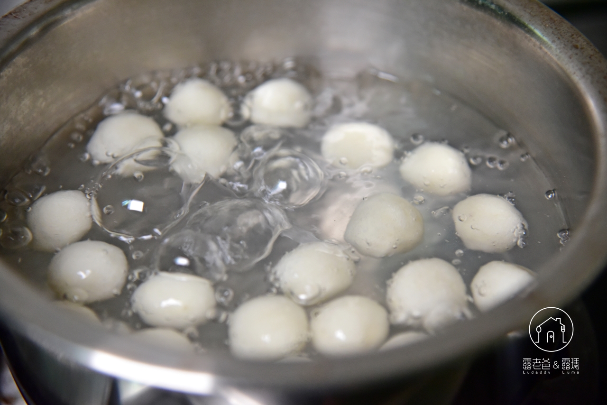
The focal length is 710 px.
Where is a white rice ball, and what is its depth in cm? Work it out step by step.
Position in the image: (174, 300)
Edge pixels: (130, 300), (214, 300)
Size in the image = 214 − 130 = 84 px
Actual size ≈ 2.5 cm
Distance from the camera = focal length × actual size / size in the image = 710 × 2.5 / 84 = 21.1 cm
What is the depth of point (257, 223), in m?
0.23
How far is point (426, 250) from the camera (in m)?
0.24
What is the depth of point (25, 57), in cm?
23.5
